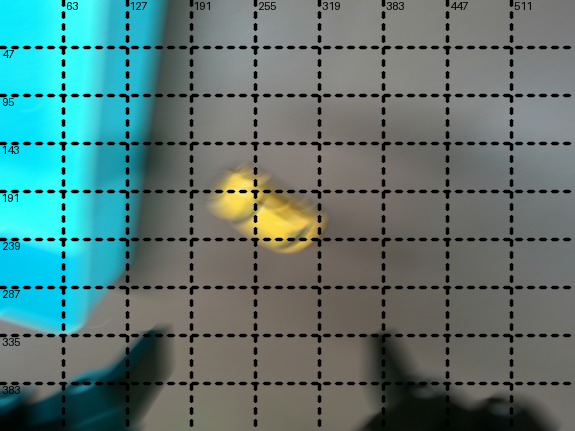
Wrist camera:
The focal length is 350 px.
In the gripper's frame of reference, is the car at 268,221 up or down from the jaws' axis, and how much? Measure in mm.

46 mm up in the wrist view.

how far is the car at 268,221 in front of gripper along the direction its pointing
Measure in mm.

Close to 167 mm.

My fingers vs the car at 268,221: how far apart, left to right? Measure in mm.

Approximately 11 mm to the left.

